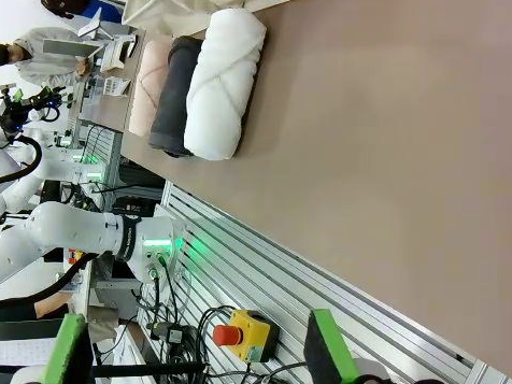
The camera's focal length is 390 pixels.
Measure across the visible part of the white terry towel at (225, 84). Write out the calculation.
Real size ≈ 8.2 cm
Edges: (193, 76), (249, 90)
Size in the image = √((249 − 193)² + (90 − 76)²) = 58 px
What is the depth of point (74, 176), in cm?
213.1
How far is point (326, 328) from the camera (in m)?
0.122
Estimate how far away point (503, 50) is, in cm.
22.0
